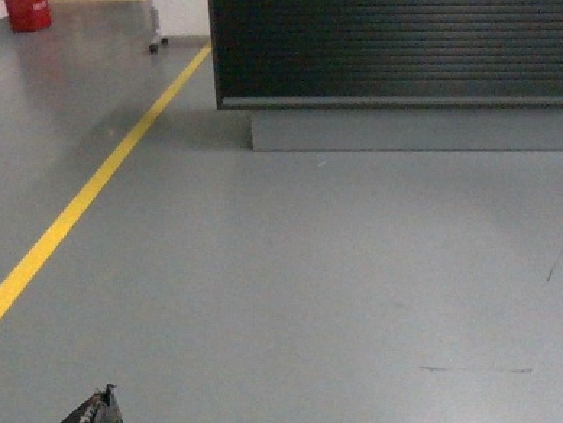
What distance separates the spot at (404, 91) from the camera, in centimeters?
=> 174.5
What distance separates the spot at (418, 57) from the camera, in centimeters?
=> 170.6
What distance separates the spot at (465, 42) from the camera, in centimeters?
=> 168.5
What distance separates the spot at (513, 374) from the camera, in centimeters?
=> 92.7
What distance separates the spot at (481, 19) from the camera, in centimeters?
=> 166.2
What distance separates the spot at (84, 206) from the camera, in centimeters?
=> 157.6
